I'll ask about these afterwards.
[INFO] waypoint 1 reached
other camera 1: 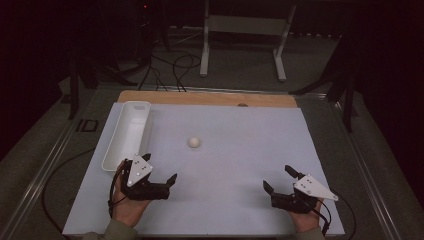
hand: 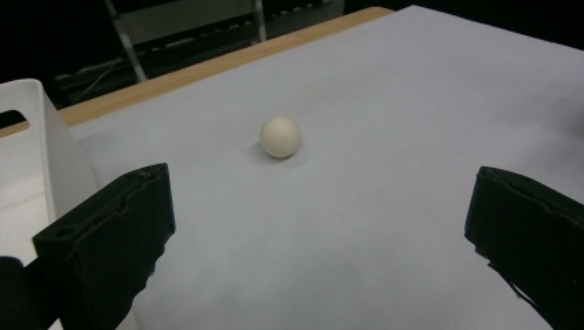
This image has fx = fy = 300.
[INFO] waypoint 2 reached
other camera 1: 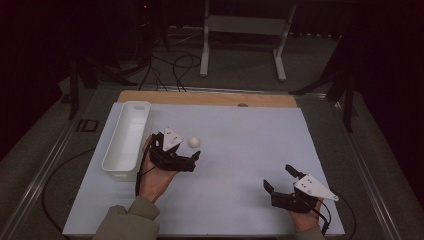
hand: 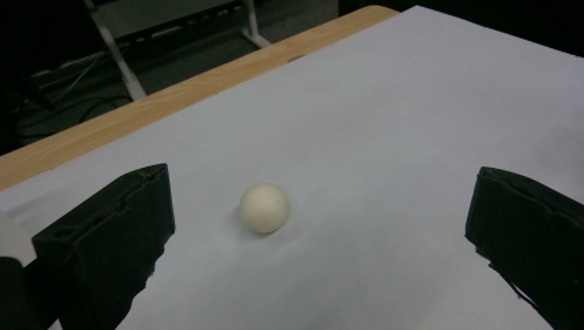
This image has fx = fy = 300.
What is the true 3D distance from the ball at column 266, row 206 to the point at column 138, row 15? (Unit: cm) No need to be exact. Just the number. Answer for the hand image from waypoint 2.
163
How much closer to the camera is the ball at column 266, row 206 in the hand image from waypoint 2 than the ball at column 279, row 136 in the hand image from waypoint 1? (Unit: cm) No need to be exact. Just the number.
5
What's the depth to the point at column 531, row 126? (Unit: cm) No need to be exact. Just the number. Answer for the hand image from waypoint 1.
31
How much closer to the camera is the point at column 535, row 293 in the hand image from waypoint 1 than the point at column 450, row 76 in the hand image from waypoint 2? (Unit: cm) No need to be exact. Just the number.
31
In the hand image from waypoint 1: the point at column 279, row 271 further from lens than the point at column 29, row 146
no
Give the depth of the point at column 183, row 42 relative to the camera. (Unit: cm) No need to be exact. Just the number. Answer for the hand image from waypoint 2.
179
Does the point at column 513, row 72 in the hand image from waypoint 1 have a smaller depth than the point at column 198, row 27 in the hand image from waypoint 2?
yes
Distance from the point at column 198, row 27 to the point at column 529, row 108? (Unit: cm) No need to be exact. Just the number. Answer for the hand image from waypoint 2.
199
